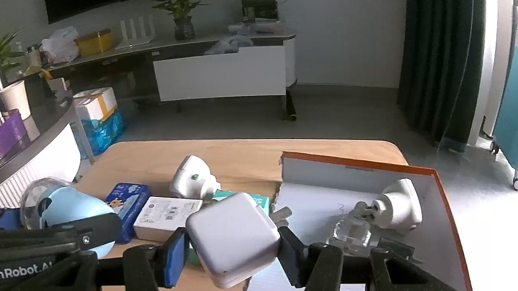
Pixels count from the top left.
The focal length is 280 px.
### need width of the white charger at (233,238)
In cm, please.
roughly 3.7 centimeters

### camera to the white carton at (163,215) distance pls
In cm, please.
Estimated at 32.7 centimeters.

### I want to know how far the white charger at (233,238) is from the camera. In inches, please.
About 4.8 inches.

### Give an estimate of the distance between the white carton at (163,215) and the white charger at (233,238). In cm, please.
Approximately 22.3 centimeters.

